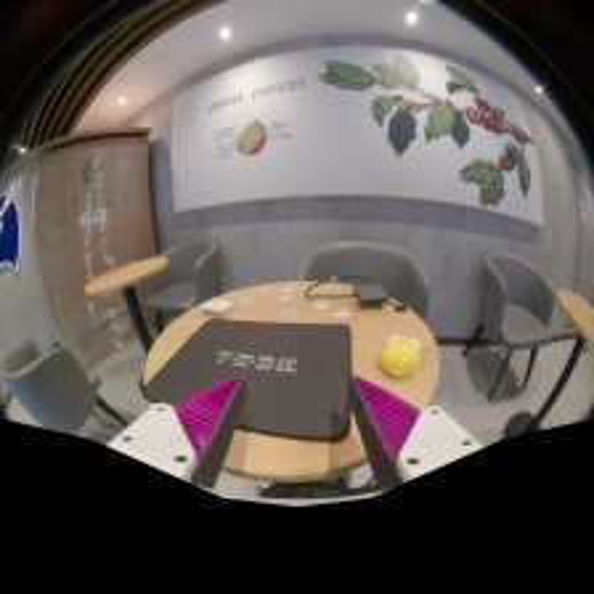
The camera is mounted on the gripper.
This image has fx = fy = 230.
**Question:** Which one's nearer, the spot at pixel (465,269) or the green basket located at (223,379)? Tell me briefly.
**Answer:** No green basket in view, so I can't say.

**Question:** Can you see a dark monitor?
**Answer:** No

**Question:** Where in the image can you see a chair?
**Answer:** (186,269)

